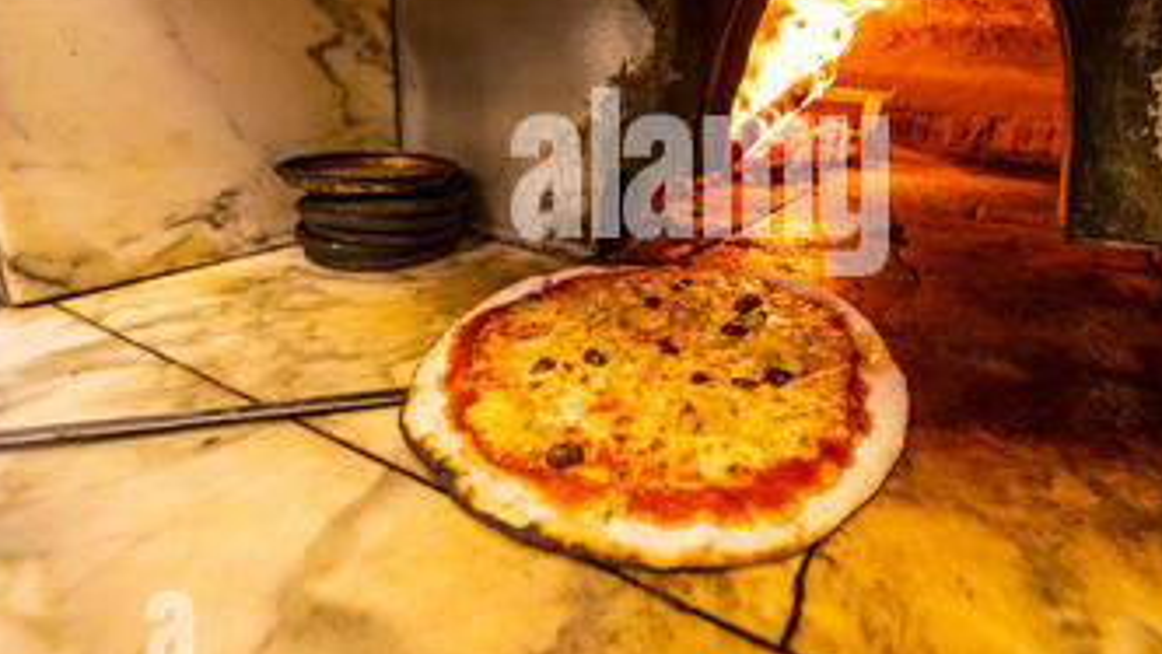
If you stretched a string from the pizza at (659,414) straight to the baked pizza crust at (638,533), how long would it be? Round it.
5 inches.

Relative to the camera, is the pizza farther off than the round metal tray at (365,173)? True or false?
False.

How far does the camera sit from the baked pizza crust? Round it.
18 inches.

Distance from camera to the surface at (260,222) minus distance to the surface at (61,15): what is it? Round it.
8 inches.

Work out how far the surface at (733,561) is from the camera's viewpoint. Round it.
17 inches.

From this vantage point, how far off is the surface at (1139,197)? Round it.
24 inches.

distance the round metal tray at (365,173) and the surface at (1139,197)
Round it.
30 inches.

